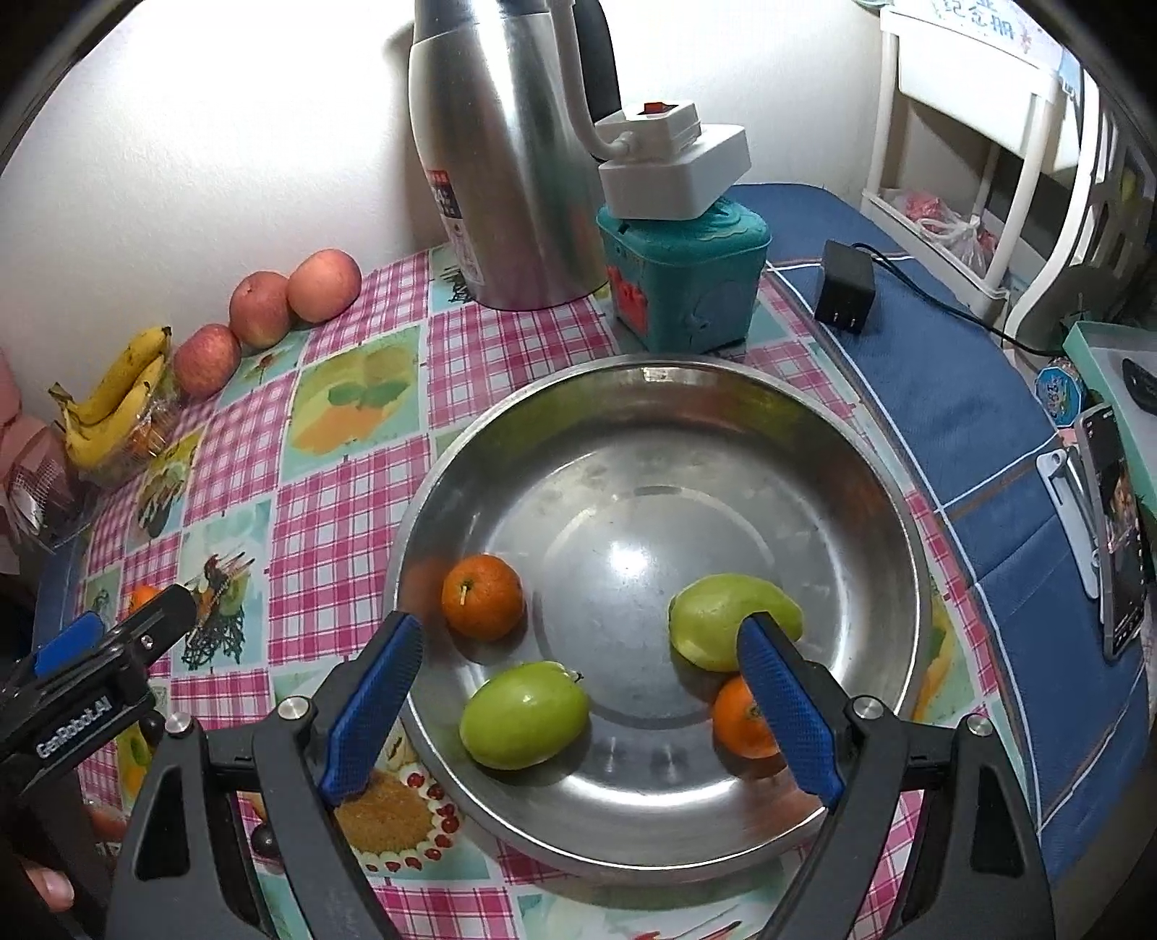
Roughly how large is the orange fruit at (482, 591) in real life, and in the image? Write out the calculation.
Actual size ≈ 3.6 cm
Opposite edges: (482, 554), (482, 639)
Size in the image = 639 - 554 = 85 px
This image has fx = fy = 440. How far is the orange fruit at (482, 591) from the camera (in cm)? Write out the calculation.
Depth = focal length * actual size / size in the image = 440 * 3.6 / 85 = 18.6 cm
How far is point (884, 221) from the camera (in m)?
0.357
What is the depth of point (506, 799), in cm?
14.0
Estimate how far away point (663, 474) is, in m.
0.222
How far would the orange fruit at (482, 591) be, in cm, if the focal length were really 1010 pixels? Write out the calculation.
Depth = focal length * actual size / size in the image = 1010 * 3.6 / 85 = 42.8 cm
